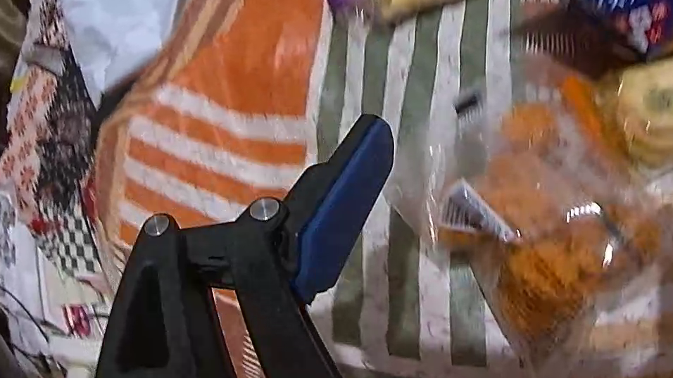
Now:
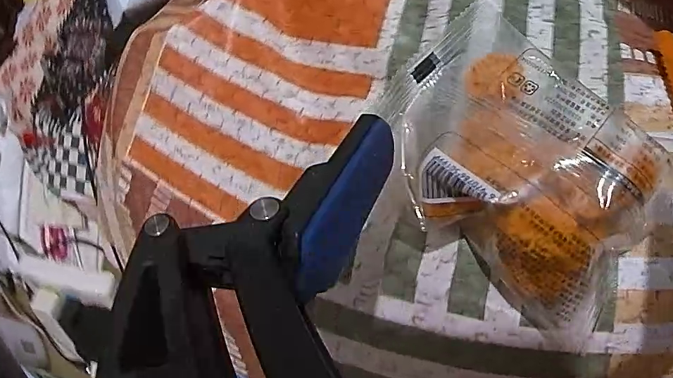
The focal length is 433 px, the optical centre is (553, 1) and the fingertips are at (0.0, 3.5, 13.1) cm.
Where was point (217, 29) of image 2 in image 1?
[171, 115]
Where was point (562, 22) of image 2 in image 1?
[468, 71]
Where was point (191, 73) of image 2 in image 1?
[155, 158]
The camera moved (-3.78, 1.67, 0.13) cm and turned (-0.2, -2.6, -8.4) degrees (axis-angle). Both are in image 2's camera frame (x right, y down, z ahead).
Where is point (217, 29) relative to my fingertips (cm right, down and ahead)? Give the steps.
In image 1: (171, 115)
Lens distortion: too large to triangulate
Depth ~ 16.4 cm
Right of the camera ~ -16.4 cm
Down from the camera ~ 1.4 cm
From the fingertips = (right, down, depth) - fingertips = (-16.4, 1.4, 16.4) - (0.0, 3.5, 13.1) = (-16.4, -2.1, 3.3) cm
Would the fingertips close on that exact spot? no
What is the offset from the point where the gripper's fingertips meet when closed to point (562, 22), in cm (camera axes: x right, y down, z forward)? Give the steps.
In image 1: (468, 71)
Lens distortion: small
With the camera's turn undone = (468, 71) rotated by (0.2, 2.6, 8.4) degrees = (479, 57)
Shift in x = 479 - 562 = -83 px
Pixels from centre = 479 - 553 = -74 px
Depth = (focal length * move right - pixels from centre * move ahead) / shift = (433 * (-3.78) - (-74) * 0.13) / (-83) = (-1636.74 - (-9.62)) / (-83) = -1627.12 / (-83) = 19.6 cm
Right of the camera = (x - centre x) * depth / focal length = (562 - 553) * 19.6 / 433 = 0.4 cm
Down from the camera = (y - centre y) * depth / focal length = (22 - 1) * 19.6 / 433 = 1.0 cm
From the fingertips = (right, down, depth) - fingertips = (0.4, 1.0, 19.6) - (0.0, 3.5, 13.1) = (0.4, -2.5, 6.5) cm
Would the fingertips close on that exact spot? no
